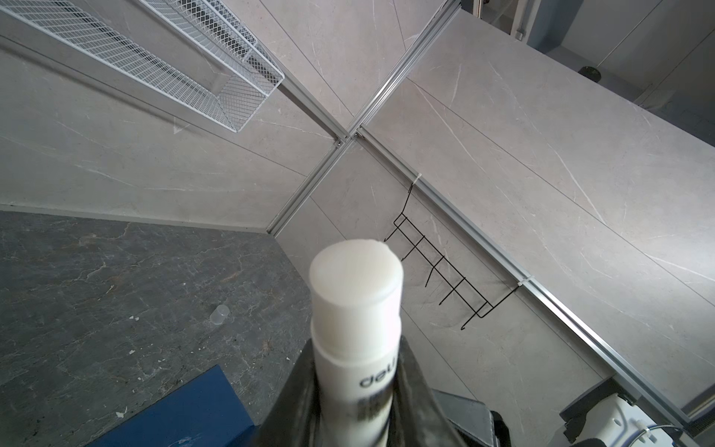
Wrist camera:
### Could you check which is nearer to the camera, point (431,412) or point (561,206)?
Point (431,412).

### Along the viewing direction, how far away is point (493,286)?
663 millimeters.

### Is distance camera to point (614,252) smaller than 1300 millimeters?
Yes.

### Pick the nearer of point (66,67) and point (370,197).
Point (66,67).

